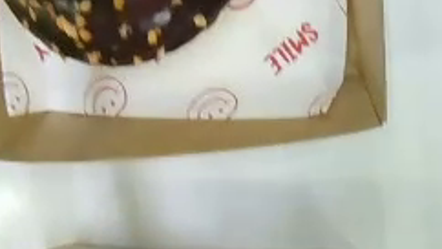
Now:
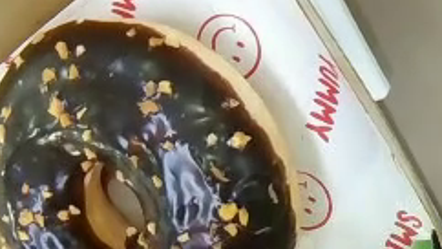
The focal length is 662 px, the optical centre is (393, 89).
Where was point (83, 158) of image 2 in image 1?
moved
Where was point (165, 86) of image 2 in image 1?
moved
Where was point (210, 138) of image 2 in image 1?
moved
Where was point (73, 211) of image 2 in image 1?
moved
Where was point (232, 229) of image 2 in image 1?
moved
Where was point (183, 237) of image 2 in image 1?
moved
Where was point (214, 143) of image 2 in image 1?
moved
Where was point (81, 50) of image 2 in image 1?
moved
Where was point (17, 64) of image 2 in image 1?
moved
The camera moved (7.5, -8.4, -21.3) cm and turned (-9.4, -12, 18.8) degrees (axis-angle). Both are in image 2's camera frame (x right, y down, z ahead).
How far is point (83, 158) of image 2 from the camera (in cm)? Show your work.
Match in image 1: it moved, so can't triangulate
Estimated depth ≈ 14.2 cm
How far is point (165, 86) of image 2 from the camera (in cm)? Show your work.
Match in image 1: it moved, so can't triangulate
Estimated depth ≈ 13.5 cm
